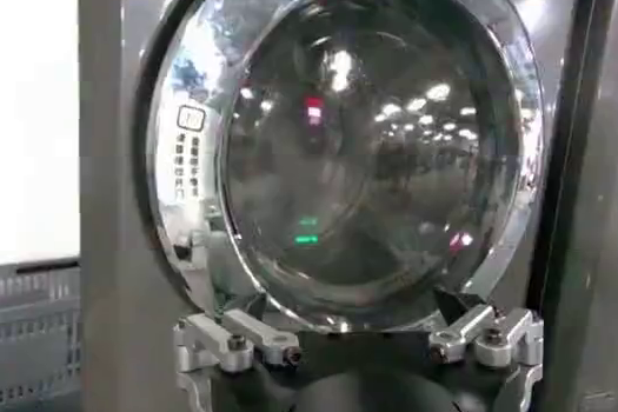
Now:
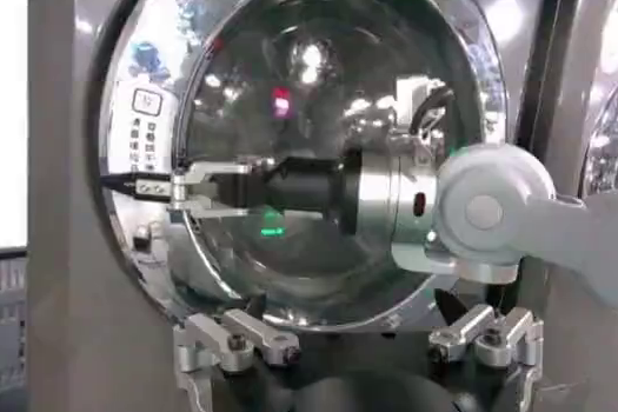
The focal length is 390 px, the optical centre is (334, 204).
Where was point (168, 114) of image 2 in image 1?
[210, 129]
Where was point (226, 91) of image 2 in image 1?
[262, 103]
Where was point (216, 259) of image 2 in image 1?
[254, 266]
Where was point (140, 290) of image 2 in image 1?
[184, 297]
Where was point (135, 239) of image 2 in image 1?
[176, 247]
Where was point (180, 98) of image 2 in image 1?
[221, 113]
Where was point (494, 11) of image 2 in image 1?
[527, 7]
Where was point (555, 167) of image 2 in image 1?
[595, 165]
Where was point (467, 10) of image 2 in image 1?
[500, 9]
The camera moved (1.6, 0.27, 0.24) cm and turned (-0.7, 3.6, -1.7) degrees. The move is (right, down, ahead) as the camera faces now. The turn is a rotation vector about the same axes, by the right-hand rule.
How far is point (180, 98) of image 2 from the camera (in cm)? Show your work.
In image 1: (221, 113)
Lens distortion: small
Without the rotation = (221, 113) rotated by (0.7, -3.6, 1.7) degrees = (196, 102)
Disparity in x = 196 − 180 = 16 px
Pixels from centre = 196 − 334 = -138 px
Depth = (focal length × move right − pixels from centre × move ahead) / disparity = (390 × 1.6 − (-138) × 0.24) / 16 = (624 − (-33.12)) / 16 = 657.12 / 16 = 41.1 cm
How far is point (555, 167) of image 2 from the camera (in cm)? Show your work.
In image 1: (595, 165)
Lens distortion: small
Without the rotation = (595, 165) rotated by (0.7, -3.6, 1.7) degrees = (562, 169)
Disparity in x = 562 − 555 = 7 px, too small to triangulate
Estimated depth ≈ 66.4 cm
